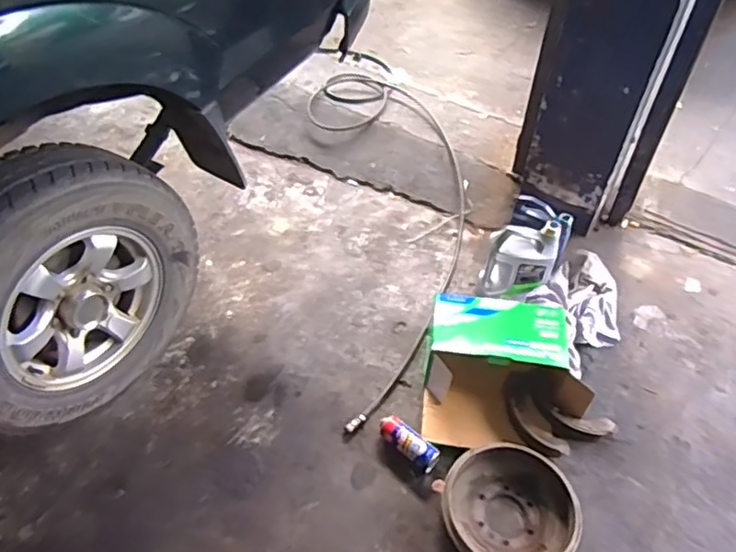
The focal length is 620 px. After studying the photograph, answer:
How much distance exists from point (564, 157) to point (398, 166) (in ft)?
2.124

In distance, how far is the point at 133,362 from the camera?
1617 millimetres

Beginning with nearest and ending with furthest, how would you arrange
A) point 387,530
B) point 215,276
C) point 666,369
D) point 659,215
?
point 387,530, point 666,369, point 215,276, point 659,215

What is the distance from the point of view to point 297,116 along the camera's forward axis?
106.53 inches

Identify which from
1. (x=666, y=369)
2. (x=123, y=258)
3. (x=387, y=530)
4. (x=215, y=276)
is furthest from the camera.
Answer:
(x=215, y=276)

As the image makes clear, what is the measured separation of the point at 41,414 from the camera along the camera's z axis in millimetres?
1437

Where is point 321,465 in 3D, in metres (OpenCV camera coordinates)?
(-0.128, 0.521, 1.700)

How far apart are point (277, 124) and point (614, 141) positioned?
136.9 cm

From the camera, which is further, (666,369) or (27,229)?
(666,369)

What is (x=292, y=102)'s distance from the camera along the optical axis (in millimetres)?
2751

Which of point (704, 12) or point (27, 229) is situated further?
point (704, 12)

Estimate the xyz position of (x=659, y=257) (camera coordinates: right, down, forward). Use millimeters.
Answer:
(1028, -67, 2247)

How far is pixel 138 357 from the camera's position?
5.315 ft

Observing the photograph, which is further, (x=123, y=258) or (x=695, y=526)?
(x=695, y=526)

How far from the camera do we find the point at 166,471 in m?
1.692

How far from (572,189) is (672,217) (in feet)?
1.603

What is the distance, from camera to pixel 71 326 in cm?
141.8

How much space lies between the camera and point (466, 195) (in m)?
2.407

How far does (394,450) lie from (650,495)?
701mm

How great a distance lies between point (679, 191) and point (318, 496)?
1.774 m

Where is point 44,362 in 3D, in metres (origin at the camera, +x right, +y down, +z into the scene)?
(-0.744, 0.198, 1.399)

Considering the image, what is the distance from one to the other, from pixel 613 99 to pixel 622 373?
2.731 ft

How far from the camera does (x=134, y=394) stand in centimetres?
182.2
